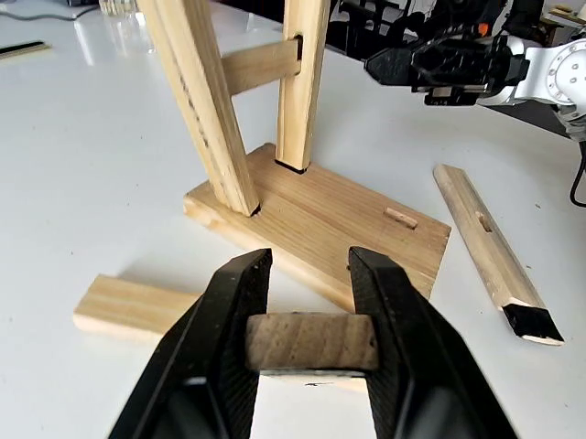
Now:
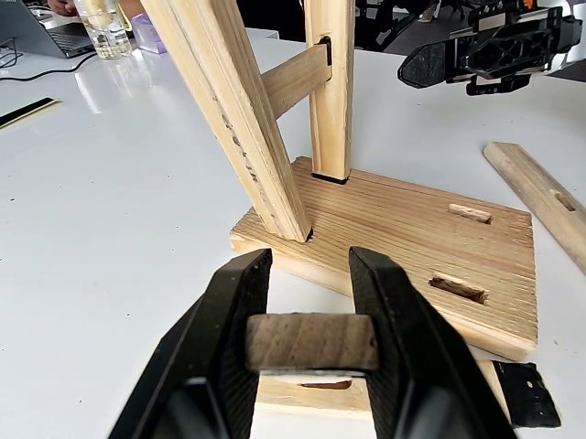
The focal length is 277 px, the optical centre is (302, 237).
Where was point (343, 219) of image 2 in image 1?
[291, 203]
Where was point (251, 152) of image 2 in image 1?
[203, 117]
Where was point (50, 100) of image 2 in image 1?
[42, 44]
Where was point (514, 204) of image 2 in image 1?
[442, 218]
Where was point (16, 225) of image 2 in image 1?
out of view
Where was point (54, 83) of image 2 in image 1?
[49, 28]
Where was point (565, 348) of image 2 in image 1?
hidden
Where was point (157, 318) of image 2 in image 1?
[96, 257]
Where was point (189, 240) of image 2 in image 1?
[146, 197]
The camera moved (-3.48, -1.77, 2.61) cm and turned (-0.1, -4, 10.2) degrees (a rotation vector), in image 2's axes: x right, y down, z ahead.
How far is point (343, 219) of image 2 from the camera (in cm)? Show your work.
In image 1: (291, 203)
Lens distortion: small
Without the rotation = (291, 203) rotated by (0.1, 4, -10.2) degrees = (304, 203)
Disparity in x = 304 - 343 = -39 px
Pixels from centre = 304 - 302 = 2 px
Depth = (focal length * move right - pixels from centre * move ahead) / disparity = (277 * (-3.48) - 2 * 2.61) / (-39) = (-963.96 - 5.22) / (-39) = -969.18 / (-39) = 24.9 cm
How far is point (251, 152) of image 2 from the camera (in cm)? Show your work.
In image 1: (203, 117)
Lens distortion: small
Without the rotation = (203, 117) rotated by (0.1, 4, -10.2) degrees = (205, 137)
Disparity in x = 205 - 251 = -46 px
Pixels from centre = 205 - 302 = -97 px
Depth = (focal length * move right - pixels from centre * move ahead) / disparity = (277 * (-3.48) - (-97) * 2.61) / (-46) = (-963.96 - (-253.17)) / (-46) = -710.79 / (-46) = 15.5 cm
